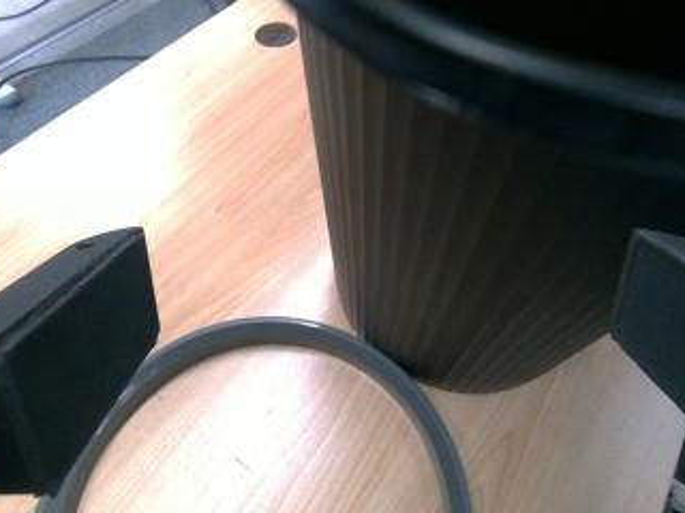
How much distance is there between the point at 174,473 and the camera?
0.978 ft

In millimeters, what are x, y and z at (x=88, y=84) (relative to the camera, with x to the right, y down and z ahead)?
(-780, -531, 1446)

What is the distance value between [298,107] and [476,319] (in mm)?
344

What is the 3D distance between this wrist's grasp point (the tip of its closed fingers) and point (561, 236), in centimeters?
6.1

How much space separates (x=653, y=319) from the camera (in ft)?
0.261

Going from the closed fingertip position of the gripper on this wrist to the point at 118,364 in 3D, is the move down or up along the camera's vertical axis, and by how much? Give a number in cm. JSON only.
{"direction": "down", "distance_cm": 2.3}

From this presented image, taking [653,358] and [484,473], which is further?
[484,473]

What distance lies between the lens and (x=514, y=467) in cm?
29.7

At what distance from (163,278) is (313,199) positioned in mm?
141

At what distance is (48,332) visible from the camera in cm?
6.3

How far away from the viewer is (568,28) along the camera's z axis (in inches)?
9.79

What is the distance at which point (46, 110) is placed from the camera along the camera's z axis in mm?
1384

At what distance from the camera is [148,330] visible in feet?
0.291

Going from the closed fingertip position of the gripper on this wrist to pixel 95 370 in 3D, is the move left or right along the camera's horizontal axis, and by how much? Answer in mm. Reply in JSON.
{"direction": "left", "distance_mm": 47}

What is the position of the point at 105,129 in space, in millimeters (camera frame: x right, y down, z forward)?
(-231, -125, 461)

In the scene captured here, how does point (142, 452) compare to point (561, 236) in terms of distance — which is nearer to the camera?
point (561, 236)

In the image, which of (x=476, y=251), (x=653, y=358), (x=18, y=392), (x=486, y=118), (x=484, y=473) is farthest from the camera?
(x=484, y=473)

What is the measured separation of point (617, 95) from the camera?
88 mm

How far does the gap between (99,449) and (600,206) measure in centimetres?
32.1

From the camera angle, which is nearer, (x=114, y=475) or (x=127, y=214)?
(x=114, y=475)

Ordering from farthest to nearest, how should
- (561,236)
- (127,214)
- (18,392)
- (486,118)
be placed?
1. (127,214)
2. (561,236)
3. (486,118)
4. (18,392)

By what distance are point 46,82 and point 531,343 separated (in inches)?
66.61

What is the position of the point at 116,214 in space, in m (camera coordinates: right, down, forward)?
(-0.195, -0.036, 0.406)

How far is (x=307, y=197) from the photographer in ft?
1.361

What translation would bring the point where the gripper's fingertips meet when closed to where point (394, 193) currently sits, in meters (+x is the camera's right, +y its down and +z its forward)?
(0.010, -0.017, 0.049)

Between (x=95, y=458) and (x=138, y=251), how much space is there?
0.918 ft

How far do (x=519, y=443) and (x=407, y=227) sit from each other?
0.213 m
